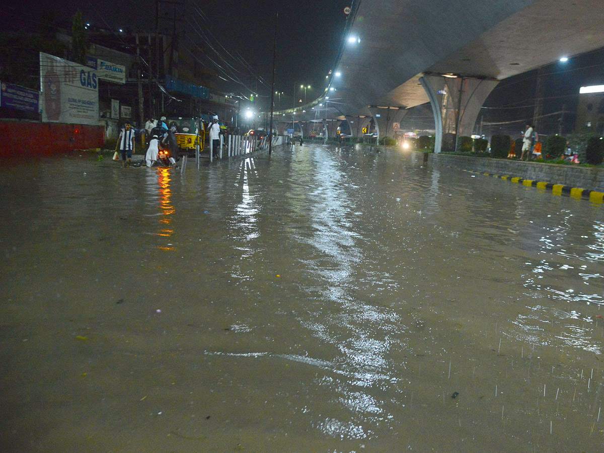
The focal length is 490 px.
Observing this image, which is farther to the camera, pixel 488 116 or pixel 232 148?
pixel 488 116

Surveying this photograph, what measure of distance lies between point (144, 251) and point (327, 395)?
3.94 metres

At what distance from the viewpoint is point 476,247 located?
724 cm

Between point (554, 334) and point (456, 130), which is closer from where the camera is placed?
point (554, 334)

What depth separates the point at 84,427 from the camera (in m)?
2.51

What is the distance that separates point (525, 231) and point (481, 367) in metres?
6.12

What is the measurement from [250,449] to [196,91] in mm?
56753

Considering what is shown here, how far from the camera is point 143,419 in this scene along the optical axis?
8.52 ft

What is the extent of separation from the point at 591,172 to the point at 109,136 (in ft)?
97.2

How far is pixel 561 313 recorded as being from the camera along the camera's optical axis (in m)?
4.57

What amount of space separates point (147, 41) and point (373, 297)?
56900mm

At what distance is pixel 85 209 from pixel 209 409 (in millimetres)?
7381

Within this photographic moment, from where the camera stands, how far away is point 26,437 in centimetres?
242

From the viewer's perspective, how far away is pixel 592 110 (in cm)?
4888

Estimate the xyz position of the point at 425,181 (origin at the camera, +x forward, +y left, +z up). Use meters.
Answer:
(19.05, -4.80, 1.76)

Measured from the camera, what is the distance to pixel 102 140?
103 feet

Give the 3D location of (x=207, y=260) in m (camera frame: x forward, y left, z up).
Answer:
(5.83, 1.13, -0.41)

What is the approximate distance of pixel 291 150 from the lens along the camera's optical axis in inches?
2124

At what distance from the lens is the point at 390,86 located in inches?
1996

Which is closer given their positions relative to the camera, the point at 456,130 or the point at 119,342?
the point at 119,342

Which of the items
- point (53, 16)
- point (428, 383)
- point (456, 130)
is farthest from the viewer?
point (53, 16)

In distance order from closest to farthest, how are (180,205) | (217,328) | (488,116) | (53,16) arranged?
(217,328) → (180,205) → (53,16) → (488,116)

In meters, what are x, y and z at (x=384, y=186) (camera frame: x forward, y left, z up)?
(16.12, -2.71, 1.32)
